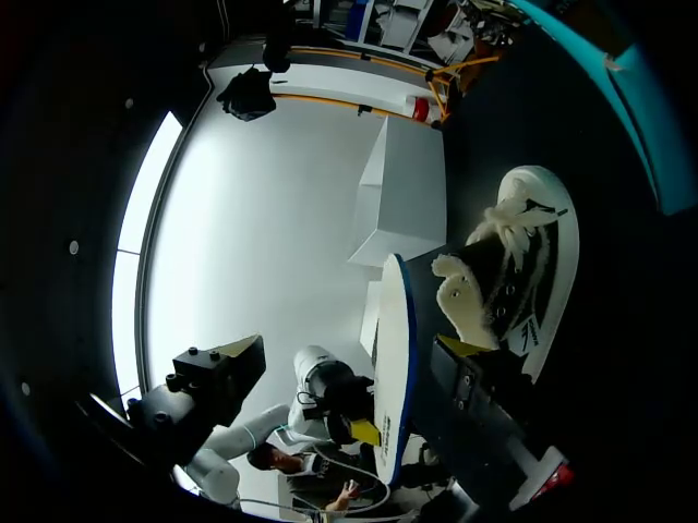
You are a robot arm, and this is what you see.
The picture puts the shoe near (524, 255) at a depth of 0.5 feet.
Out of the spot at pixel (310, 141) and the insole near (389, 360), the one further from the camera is the spot at pixel (310, 141).
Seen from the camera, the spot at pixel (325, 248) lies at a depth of 5.4 feet.
